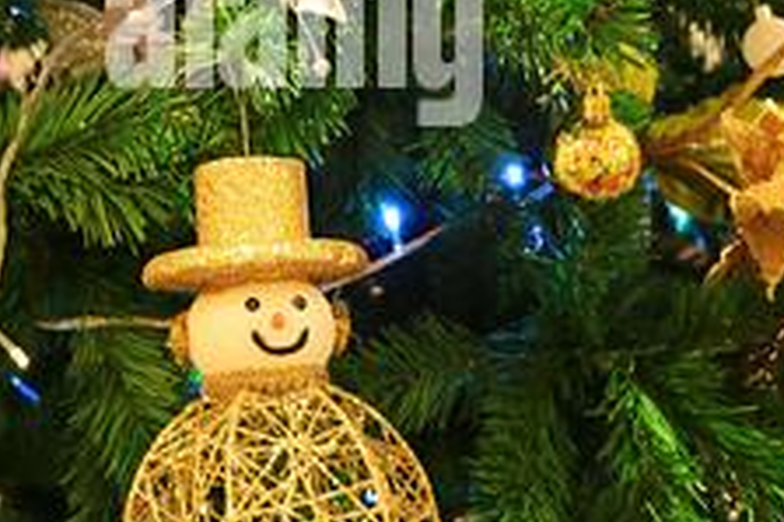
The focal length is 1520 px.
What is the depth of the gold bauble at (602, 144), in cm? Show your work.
Edge pixels: (598, 86), (597, 202)
Physical size ≈ 4.5 cm
Size in the image = √((598 − 597)² + (202 − 86)²) = 116 px
Distance from the camera = focal length × physical size / size in the image = 1520 × 4.5 / 116 = 59.0 cm
